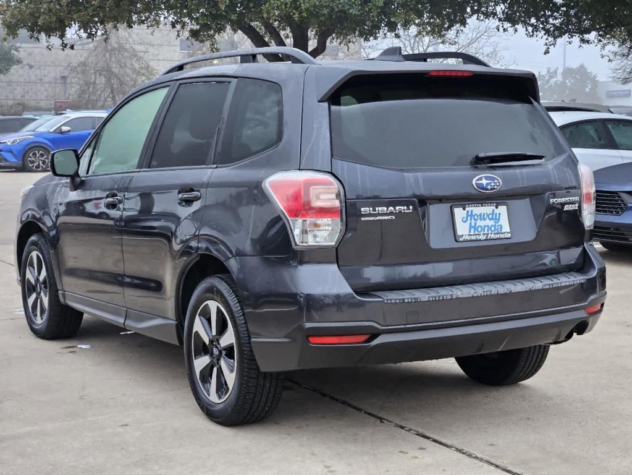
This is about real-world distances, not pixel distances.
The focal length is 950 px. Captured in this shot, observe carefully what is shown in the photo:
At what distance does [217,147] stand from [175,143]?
46 centimetres

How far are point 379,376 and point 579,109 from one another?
25.8 ft

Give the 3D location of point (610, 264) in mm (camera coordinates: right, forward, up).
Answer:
(3083, 9984, -282)

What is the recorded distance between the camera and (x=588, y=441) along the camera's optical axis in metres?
4.25

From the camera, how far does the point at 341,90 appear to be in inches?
164

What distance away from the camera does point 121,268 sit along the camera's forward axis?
5316 millimetres

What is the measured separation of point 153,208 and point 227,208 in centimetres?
76

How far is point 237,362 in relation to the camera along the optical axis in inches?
167

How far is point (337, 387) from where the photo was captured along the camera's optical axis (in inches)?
204

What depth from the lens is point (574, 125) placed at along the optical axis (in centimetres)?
1176

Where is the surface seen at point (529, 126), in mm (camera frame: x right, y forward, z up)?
(1014, 4531, 528)

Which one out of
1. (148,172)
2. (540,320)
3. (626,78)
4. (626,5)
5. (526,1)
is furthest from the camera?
(626,78)

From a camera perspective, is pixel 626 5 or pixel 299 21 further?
pixel 299 21

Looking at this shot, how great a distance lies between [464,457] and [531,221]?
3.64 feet

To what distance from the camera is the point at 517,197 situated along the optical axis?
4.28 meters

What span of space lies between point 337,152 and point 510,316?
105cm

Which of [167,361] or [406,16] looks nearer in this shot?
[167,361]

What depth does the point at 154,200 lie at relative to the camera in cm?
493

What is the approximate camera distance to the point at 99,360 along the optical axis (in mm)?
5902

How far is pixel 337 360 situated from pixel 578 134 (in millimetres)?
8634

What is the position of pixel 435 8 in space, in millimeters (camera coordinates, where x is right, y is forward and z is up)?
(3009, 24031, 5777)

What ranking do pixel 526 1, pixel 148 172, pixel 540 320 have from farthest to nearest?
pixel 526 1, pixel 148 172, pixel 540 320
